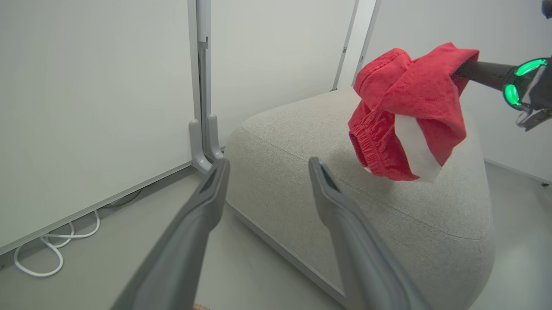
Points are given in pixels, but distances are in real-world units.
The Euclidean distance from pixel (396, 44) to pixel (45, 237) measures 164.6cm.
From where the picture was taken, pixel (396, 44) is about 114.9cm away.
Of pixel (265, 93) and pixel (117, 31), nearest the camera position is pixel (117, 31).
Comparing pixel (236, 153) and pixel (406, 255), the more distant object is pixel (236, 153).
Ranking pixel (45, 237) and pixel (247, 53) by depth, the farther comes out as pixel (247, 53).
